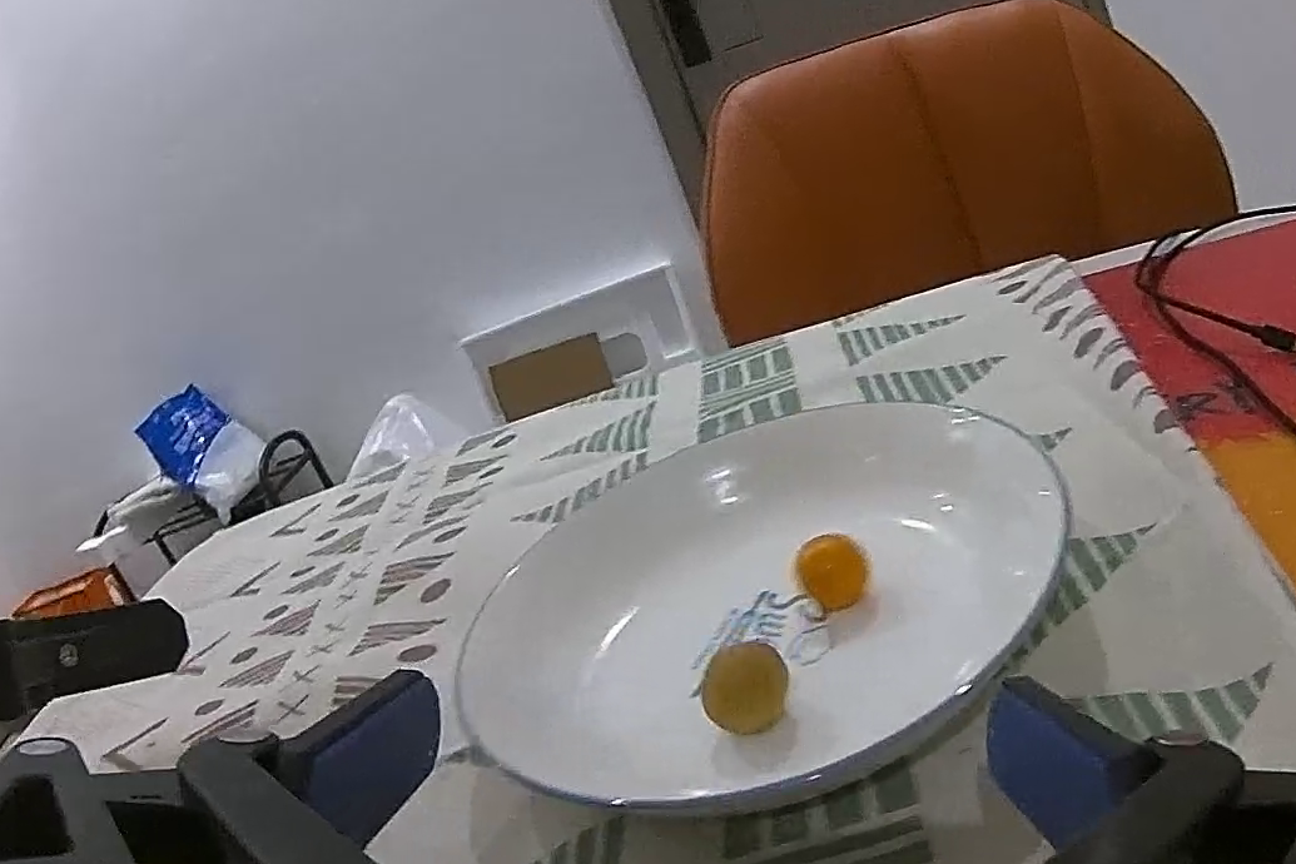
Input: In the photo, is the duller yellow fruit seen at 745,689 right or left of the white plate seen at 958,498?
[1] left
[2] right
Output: [1] left
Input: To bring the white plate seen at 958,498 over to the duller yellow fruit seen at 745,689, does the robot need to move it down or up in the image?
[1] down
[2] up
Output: [1] down
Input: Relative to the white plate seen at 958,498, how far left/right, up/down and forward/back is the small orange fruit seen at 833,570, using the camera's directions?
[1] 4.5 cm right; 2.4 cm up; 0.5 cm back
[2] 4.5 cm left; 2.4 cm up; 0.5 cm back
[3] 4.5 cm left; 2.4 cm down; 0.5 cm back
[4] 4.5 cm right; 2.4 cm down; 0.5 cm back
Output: [3] 4.5 cm left; 2.4 cm down; 0.5 cm back
